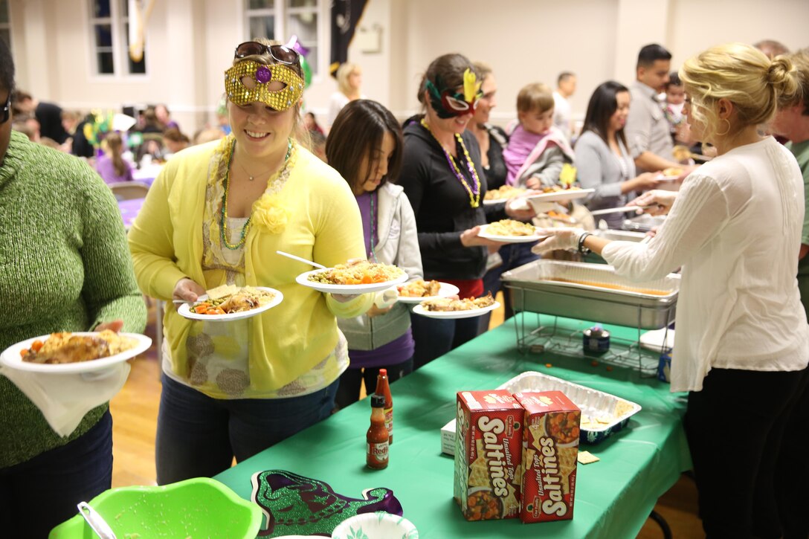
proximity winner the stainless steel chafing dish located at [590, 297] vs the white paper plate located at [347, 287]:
white paper plate
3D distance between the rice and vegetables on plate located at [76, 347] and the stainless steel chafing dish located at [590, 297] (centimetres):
141.5
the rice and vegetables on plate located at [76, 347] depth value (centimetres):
165.4
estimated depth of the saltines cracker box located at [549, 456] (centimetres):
188.1
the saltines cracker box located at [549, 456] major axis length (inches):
9.3
